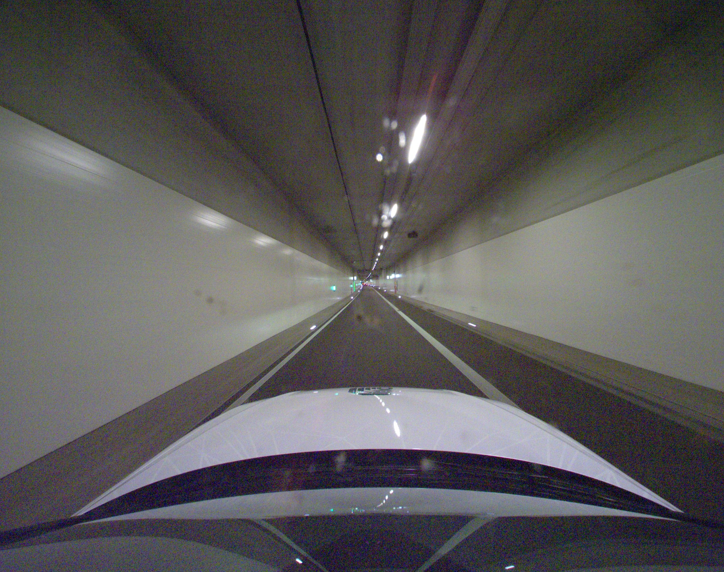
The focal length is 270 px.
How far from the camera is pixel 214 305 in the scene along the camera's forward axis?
5191mm

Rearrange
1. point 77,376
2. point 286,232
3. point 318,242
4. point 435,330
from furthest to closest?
1. point 318,242
2. point 286,232
3. point 435,330
4. point 77,376

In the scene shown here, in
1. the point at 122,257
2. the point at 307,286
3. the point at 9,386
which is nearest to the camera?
the point at 9,386

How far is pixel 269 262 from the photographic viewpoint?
8.19 meters

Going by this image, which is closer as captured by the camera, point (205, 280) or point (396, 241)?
point (205, 280)

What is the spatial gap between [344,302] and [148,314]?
1949 centimetres

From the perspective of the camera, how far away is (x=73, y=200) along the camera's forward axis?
9.09 ft

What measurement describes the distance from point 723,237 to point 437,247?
46.6ft

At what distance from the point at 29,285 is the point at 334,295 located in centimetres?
2012

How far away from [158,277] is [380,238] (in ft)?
54.2

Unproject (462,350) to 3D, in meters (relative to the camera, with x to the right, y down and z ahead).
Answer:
(2.15, 1.46, 6.10)

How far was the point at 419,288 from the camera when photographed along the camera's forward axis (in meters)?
24.5

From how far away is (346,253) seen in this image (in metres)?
29.1

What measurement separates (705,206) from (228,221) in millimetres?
7832

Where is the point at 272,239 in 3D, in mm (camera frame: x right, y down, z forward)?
(-2970, -1403, 8518)

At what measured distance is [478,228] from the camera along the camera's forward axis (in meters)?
10.9

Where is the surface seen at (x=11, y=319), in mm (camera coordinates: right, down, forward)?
(-2959, 292, 2253)

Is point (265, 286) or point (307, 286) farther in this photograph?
point (307, 286)

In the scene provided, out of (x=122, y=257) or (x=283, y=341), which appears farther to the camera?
(x=283, y=341)

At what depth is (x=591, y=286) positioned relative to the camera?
5.54 meters

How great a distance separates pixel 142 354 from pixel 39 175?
2130 mm

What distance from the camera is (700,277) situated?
3701mm

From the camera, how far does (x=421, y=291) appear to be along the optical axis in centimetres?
2360
